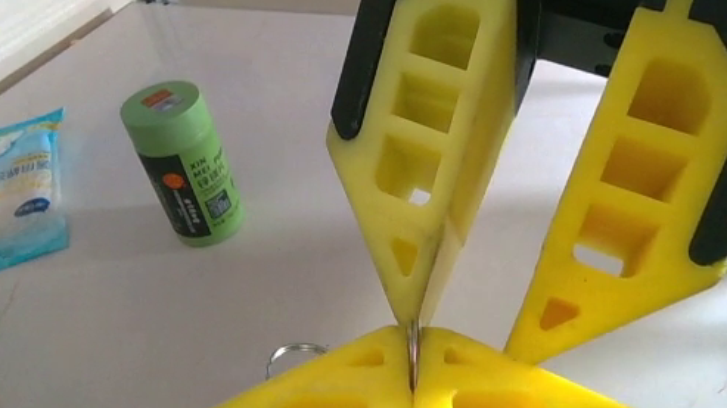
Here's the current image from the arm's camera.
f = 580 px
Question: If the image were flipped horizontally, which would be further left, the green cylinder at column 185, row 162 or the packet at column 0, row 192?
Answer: The green cylinder

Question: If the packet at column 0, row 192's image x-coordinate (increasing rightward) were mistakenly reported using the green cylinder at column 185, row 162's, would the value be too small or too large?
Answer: Too large

